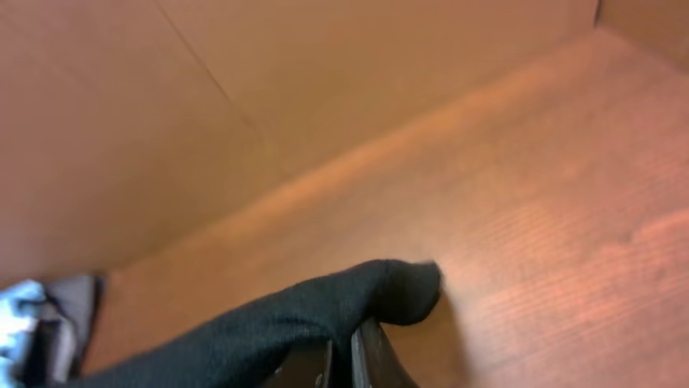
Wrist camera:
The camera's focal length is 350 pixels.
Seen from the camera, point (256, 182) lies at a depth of seventy-one centimetres.
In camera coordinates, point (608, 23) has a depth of sixty-three centimetres.
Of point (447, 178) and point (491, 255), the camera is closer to point (491, 255).
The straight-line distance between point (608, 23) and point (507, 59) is eighteen centimetres.
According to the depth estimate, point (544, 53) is sixty-eight centimetres from the camera.
